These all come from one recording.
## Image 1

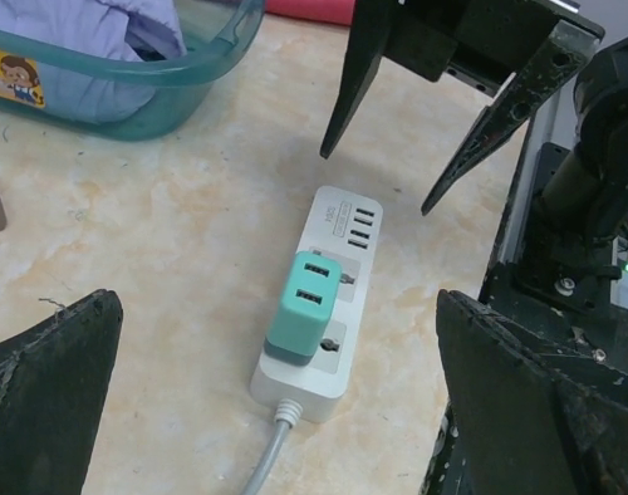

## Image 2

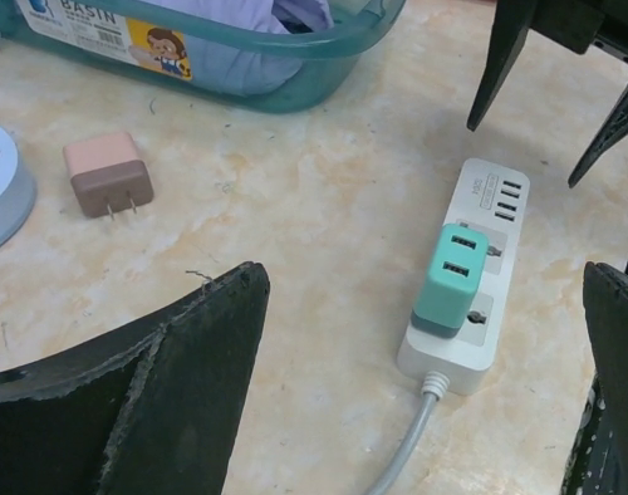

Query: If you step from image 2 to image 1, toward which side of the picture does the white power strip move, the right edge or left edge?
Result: Left edge.
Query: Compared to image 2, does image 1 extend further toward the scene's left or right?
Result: Right.
